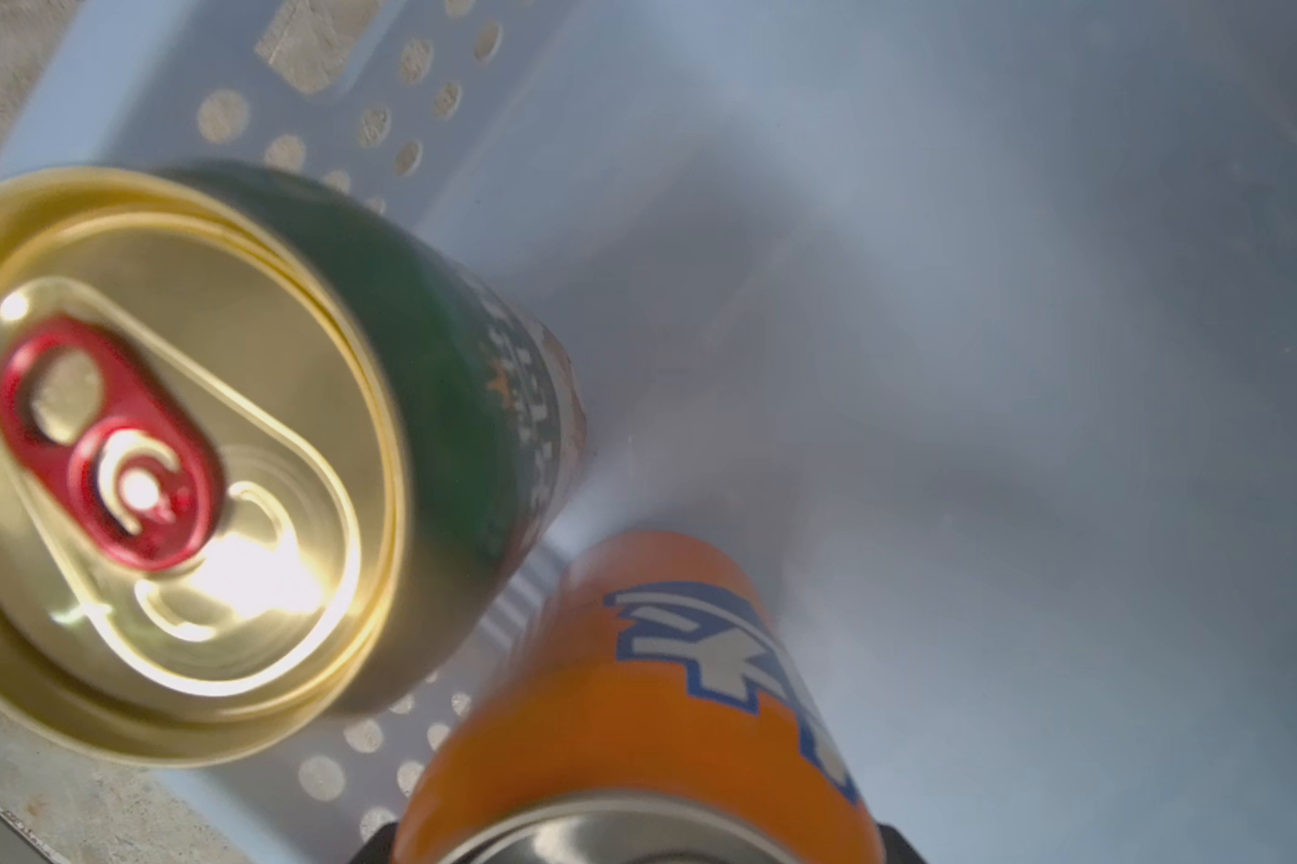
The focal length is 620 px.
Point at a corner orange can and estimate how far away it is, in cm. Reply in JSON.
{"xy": [642, 742], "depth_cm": 6.8}
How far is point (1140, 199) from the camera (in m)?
0.152
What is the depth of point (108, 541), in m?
0.062
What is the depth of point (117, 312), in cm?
6.0
